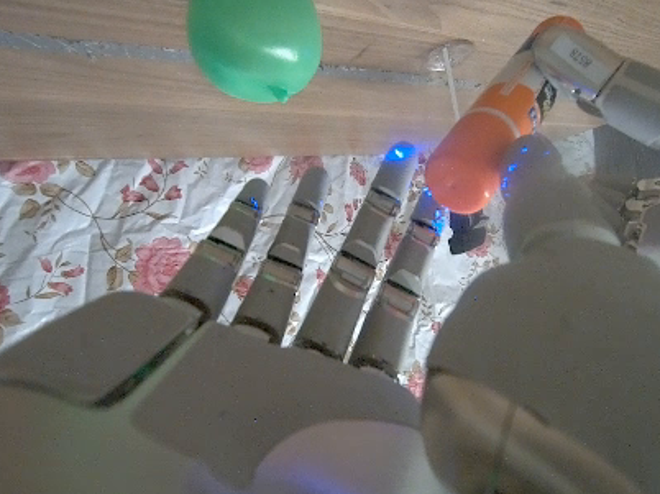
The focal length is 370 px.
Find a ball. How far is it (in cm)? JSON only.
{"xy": [252, 25], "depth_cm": 17.3}
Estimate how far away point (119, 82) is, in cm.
30.6
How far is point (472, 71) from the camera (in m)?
0.406
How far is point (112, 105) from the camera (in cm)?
34.2
